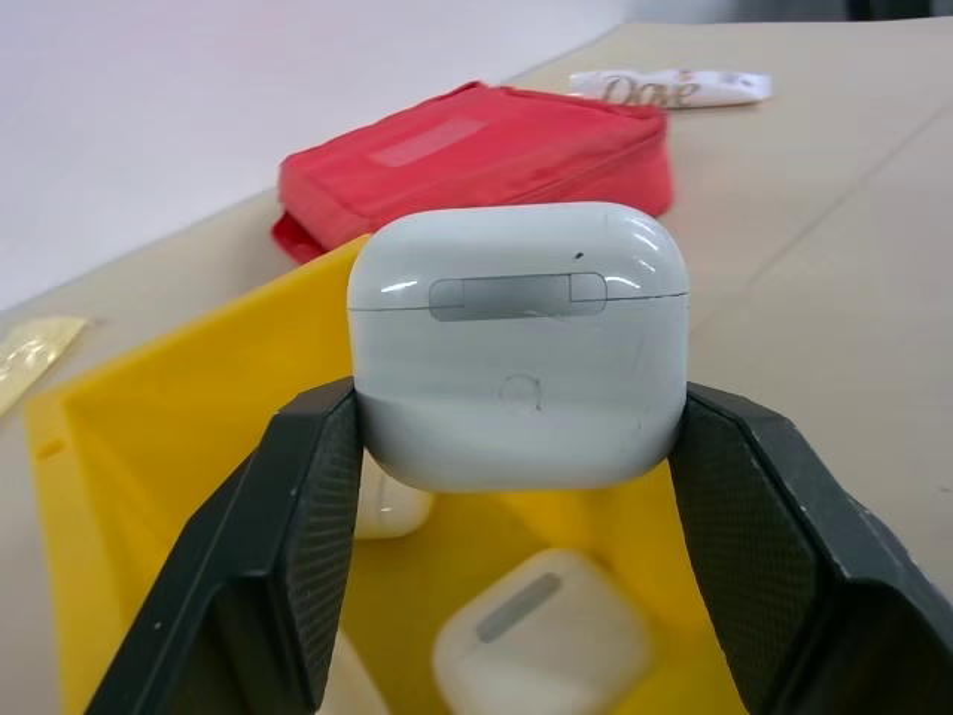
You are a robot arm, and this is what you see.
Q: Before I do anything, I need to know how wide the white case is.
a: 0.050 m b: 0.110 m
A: a
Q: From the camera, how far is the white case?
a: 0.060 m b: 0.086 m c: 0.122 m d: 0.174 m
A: b
